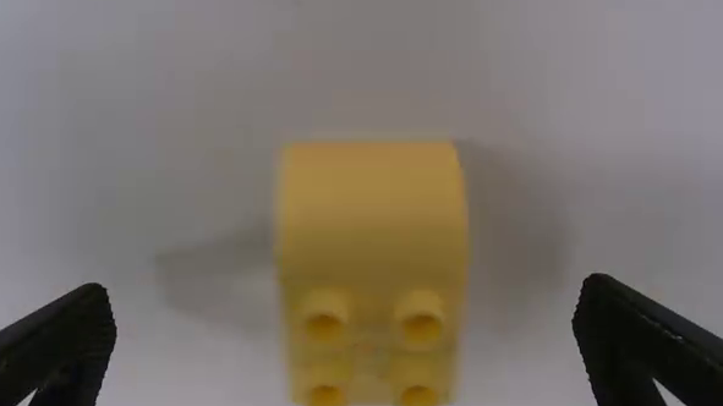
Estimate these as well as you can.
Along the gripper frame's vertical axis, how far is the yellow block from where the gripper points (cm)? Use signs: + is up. 2.2
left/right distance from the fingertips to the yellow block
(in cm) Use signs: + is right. 0.4
